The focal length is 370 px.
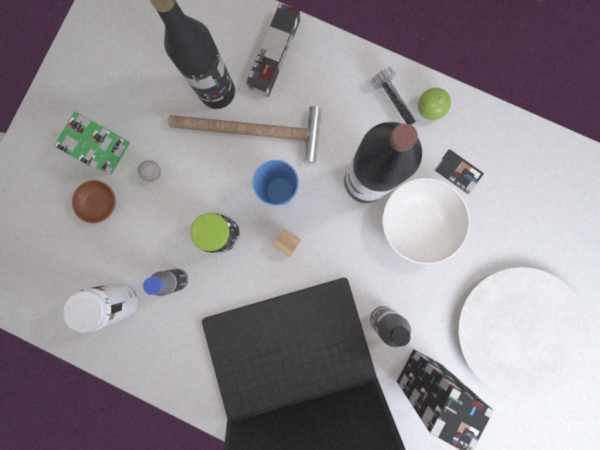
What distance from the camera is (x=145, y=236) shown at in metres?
0.759

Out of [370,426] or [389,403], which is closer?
[370,426]

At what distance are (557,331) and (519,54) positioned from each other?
4.568 feet

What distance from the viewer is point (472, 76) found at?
162.8cm

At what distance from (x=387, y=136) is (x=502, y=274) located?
1.392 feet

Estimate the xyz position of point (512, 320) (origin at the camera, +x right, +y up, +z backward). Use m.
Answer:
(0.414, -0.186, -0.727)

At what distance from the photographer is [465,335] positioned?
2.341 feet

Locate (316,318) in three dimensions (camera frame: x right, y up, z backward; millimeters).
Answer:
(32, -183, -729)

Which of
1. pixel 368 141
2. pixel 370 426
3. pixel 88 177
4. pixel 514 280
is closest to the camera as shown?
pixel 368 141

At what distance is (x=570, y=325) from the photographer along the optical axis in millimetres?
715

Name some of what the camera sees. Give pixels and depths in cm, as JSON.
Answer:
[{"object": "cup", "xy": [275, 182], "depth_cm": 75.5}, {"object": "bottle", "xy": [195, 55], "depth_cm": 57.4}, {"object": "plate", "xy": [524, 332], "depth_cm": 72.5}]

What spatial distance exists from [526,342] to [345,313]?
0.356 meters

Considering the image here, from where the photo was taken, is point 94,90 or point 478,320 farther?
point 94,90

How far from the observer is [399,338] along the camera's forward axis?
0.598 meters

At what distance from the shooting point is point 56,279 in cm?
75.9

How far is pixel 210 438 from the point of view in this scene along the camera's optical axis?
1.566 metres

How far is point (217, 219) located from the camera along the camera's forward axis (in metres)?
0.655

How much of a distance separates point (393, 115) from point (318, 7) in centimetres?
117.6
